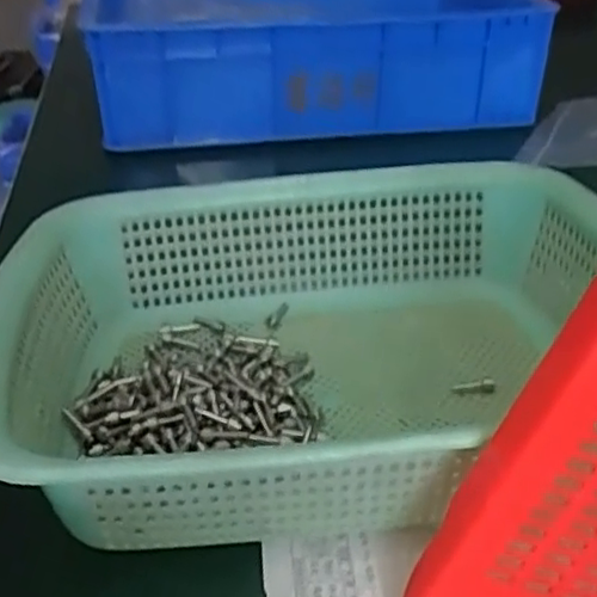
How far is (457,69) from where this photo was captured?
0.649 metres

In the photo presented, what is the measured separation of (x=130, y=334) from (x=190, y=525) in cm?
15.8

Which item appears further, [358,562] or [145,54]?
[145,54]

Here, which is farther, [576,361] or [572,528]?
[572,528]

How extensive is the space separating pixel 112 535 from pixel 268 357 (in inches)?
5.51

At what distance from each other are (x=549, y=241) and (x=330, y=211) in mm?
123

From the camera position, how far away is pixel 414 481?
0.977ft

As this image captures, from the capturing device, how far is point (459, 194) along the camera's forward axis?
1.442 feet

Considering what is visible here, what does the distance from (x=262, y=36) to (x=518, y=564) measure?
0.459m

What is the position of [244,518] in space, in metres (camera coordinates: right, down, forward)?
(-0.021, 0.086, 0.304)

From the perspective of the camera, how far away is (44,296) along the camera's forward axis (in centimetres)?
40.7

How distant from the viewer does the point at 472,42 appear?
625mm

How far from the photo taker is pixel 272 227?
0.443 meters

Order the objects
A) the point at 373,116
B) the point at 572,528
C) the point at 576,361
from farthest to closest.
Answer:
the point at 373,116
the point at 572,528
the point at 576,361

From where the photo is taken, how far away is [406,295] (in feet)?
1.541

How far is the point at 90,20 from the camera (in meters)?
0.589

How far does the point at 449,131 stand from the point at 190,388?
399 millimetres

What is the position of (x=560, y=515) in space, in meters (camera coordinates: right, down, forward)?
(0.086, 0.071, 0.253)

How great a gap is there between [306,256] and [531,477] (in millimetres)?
235

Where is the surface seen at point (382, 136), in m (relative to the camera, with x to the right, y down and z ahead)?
(0.072, -0.138, 0.674)

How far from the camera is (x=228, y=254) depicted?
0.447 m

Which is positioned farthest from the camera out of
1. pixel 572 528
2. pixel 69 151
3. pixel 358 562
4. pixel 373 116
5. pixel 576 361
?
pixel 69 151

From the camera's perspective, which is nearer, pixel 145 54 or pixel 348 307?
pixel 348 307
